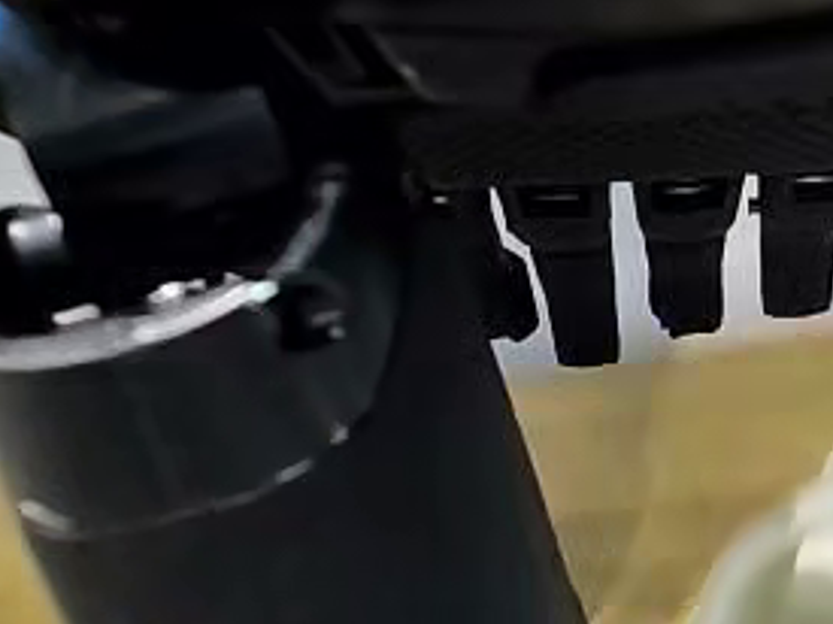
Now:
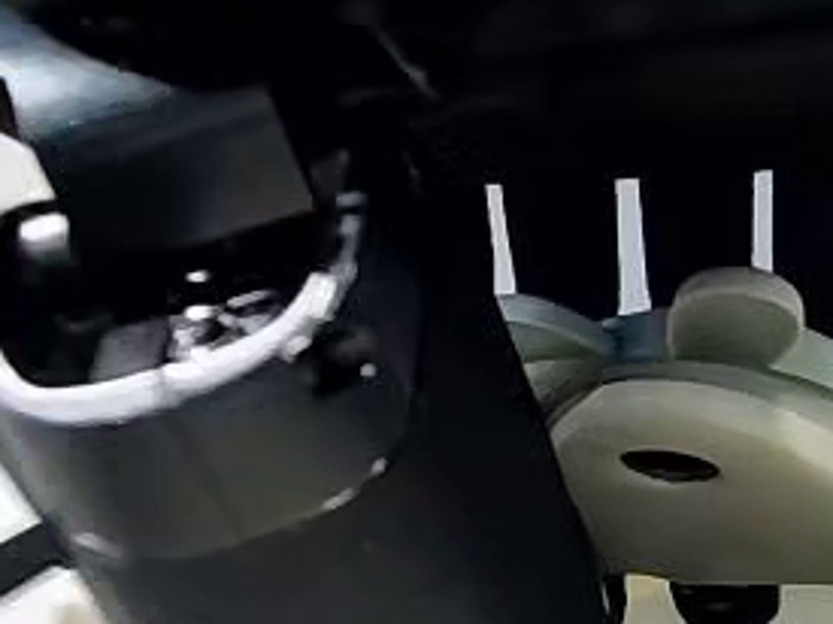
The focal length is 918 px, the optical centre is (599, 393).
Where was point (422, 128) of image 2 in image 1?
on the gripper
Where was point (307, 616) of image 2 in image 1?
on the gripper
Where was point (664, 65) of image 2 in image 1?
on the gripper
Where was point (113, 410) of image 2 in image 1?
moved
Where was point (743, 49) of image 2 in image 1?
on the gripper
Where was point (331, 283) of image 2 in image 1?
moved
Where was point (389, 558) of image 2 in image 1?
on the gripper
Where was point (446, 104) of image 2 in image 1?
on the gripper
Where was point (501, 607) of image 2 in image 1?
on the gripper
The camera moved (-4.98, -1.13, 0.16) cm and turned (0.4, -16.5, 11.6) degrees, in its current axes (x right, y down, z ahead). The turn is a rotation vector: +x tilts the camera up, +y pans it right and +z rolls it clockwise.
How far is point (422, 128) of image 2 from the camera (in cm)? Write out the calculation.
In image 1: it moves with the camera, so can't triangulate
Estimated depth ≈ 6.5 cm
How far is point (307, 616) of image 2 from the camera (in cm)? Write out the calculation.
In image 1: it moves with the camera, so can't triangulate
Estimated depth ≈ 6.0 cm
